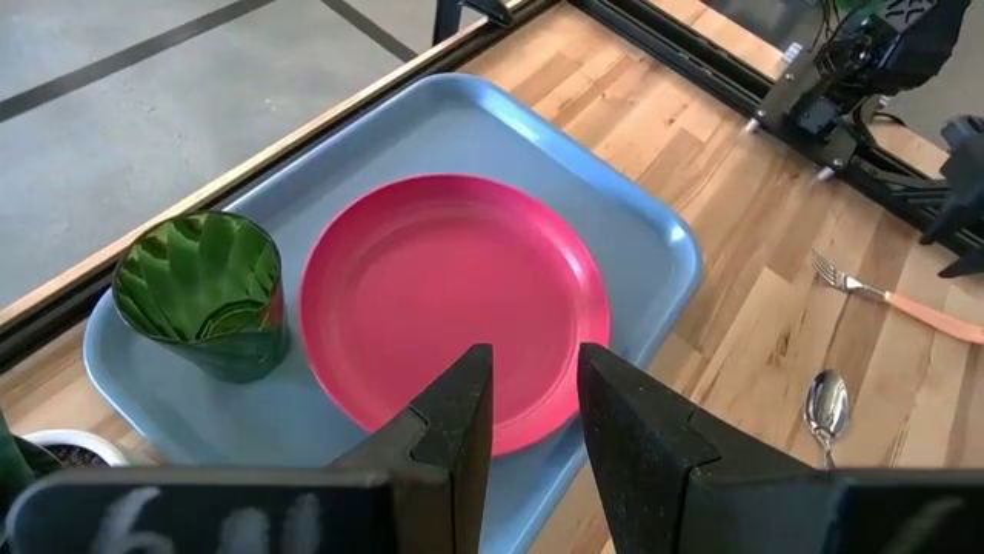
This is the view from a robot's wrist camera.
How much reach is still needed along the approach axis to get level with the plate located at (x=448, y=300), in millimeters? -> 302 millimeters
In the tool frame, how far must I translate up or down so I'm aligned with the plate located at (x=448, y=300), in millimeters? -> 107 millimeters down
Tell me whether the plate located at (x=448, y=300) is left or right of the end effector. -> left
